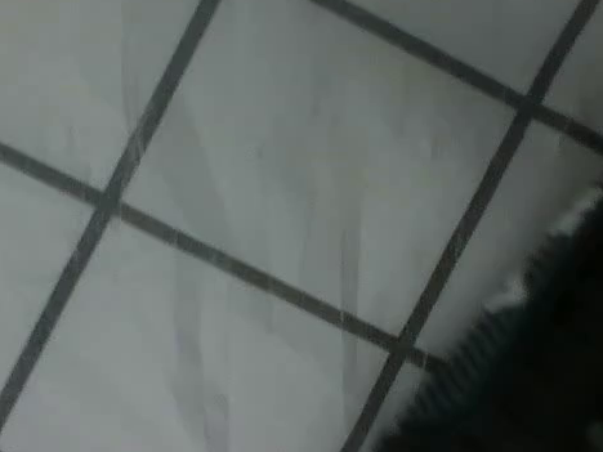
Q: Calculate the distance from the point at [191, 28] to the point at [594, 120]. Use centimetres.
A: Roughly 6.1 centimetres in a straight line.
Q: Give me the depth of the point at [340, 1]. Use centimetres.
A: The camera is 16.8 centimetres from the point at [340, 1].
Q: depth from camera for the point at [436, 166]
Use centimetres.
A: 17.2 centimetres or so.
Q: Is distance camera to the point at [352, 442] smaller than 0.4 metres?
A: Yes.
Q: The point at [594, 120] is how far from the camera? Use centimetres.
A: Approximately 17.7 centimetres.
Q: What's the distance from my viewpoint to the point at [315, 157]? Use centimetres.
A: Depth: 16.9 centimetres.
